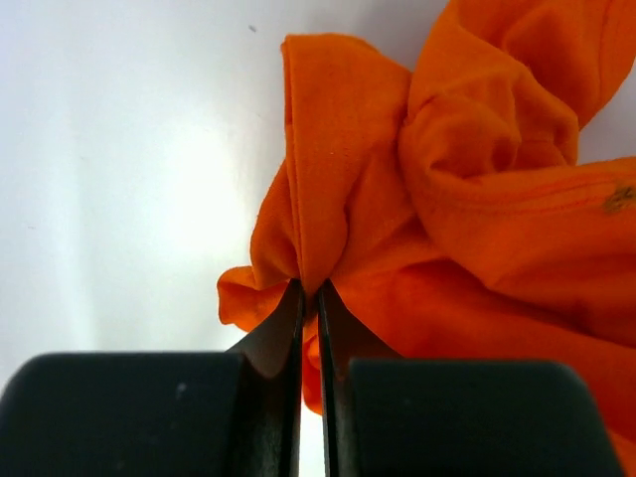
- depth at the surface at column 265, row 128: 23.9 centimeters
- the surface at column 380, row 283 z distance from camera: 18.8 centimeters
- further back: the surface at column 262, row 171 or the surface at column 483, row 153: the surface at column 262, row 171
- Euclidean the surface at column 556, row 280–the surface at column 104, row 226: 29.3 centimeters
